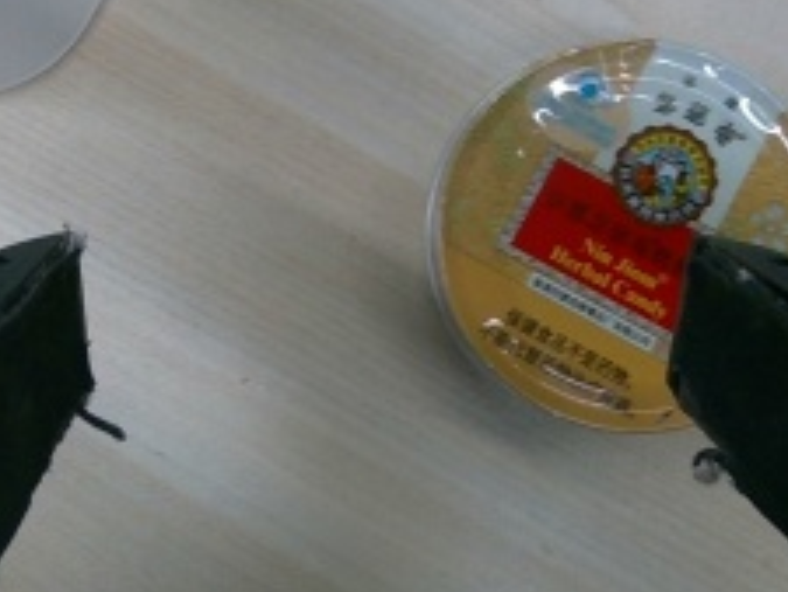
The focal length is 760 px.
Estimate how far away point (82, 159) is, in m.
0.16
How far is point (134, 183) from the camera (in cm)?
16.1
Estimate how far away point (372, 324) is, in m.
0.16
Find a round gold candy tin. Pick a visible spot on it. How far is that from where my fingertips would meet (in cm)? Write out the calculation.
Where the fingertips would meet: pixel (374, 271), depth ≈ 11.2 cm
Round gold candy tin: pixel (632, 148), depth ≈ 13.5 cm
Forward = object depth − fingertip depth = 13.5 − 11.2 = 2.3 cm
Right of the fingertips ≈ 4.8 cm
Down from the fingertips ≈ -2.0 cm
Straight-line distance = √(forward² + right² + down²) = √(2.3² + 4.8² + (-2.0)²) = 5.7 cm
